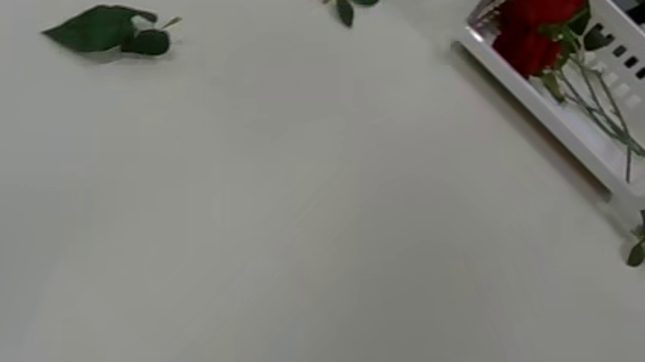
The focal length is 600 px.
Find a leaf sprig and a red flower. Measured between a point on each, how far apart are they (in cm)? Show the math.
Leaf sprig: pixel (101, 26), depth ≈ 51.5 cm
Red flower: pixel (522, 38), depth ≈ 79.7 cm
Gap across the image ≈ 46.0 cm
Depth gap = 79.7 - 51.5 = 28.2 cm
Distance = √(gap across the image² + depth gap²) = √(46.0² + 28.2²) = 54.0 cm
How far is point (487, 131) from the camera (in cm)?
75.5
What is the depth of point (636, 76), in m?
0.946
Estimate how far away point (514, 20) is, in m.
0.840
